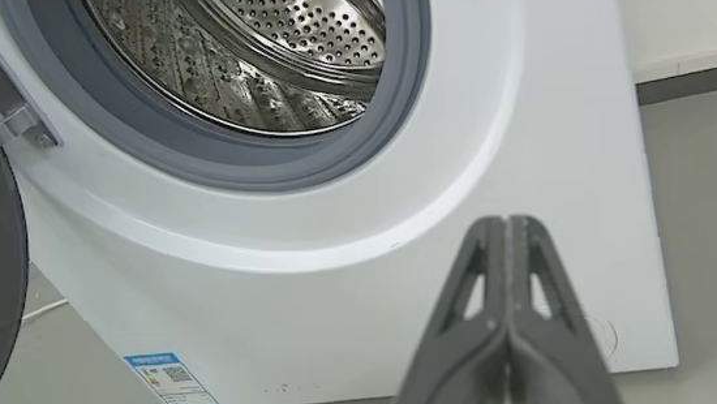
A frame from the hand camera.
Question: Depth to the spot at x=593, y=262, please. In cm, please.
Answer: 54.5 centimetres or so.

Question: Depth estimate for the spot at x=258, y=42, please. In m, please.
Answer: It's 0.909 metres away.

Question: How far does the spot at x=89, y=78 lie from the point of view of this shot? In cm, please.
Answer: I'd estimate 60.3 centimetres.

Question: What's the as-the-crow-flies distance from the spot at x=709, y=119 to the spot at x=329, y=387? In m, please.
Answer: Approximately 0.714 metres.

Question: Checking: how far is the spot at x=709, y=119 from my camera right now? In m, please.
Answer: Its depth is about 0.951 metres.

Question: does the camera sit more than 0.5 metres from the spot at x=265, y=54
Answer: Yes

